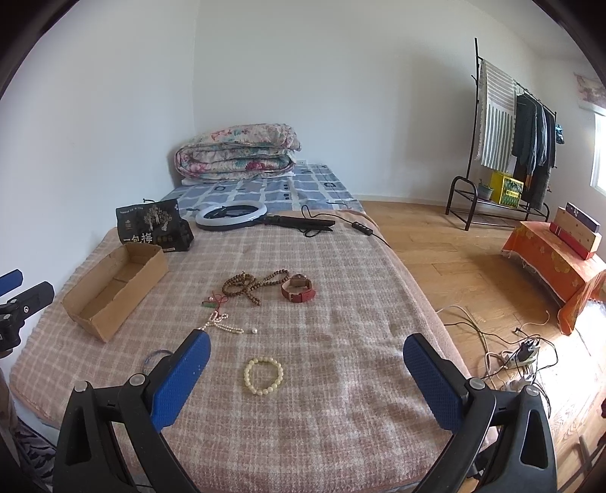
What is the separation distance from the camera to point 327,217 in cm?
75.4

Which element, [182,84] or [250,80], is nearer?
[182,84]

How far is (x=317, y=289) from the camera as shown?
1.497ft

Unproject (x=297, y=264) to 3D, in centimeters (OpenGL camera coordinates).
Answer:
(-1.7, -0.3, -52.7)

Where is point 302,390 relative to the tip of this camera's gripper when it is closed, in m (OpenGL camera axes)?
(-0.005, -0.135, -0.153)

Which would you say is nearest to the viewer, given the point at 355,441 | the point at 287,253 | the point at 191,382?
the point at 191,382

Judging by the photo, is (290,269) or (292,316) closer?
(292,316)

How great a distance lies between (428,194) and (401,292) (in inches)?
74.44

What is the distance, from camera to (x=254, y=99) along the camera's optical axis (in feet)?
4.530

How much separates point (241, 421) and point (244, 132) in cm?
131.4

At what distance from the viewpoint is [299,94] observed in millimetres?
1396

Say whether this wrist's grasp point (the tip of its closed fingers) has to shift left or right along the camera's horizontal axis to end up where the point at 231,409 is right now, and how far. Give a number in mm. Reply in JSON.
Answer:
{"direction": "left", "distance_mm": 97}

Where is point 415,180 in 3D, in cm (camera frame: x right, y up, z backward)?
(99.0, 74.0, -182.6)

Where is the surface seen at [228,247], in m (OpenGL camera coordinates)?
(-0.202, 0.043, -0.595)

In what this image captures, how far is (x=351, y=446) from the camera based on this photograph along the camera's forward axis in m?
0.211

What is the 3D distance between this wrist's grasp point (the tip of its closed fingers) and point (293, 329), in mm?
256

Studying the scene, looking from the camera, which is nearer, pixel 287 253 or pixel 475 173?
pixel 287 253

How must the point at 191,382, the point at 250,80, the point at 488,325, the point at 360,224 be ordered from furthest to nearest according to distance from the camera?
the point at 250,80 → the point at 488,325 → the point at 360,224 → the point at 191,382

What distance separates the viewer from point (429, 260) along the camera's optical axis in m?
1.161

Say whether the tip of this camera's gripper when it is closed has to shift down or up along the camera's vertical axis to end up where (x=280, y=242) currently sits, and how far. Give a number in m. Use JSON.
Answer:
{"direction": "up", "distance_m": 0.092}

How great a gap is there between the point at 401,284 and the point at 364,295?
0.305 ft

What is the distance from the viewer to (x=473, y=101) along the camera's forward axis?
134.7 cm

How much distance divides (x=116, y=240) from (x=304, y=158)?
1.446m

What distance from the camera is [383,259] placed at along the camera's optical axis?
0.542 meters

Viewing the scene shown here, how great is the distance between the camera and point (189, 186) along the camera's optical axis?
4.033 ft

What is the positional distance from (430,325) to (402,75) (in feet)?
6.413

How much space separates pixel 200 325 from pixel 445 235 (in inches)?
63.22
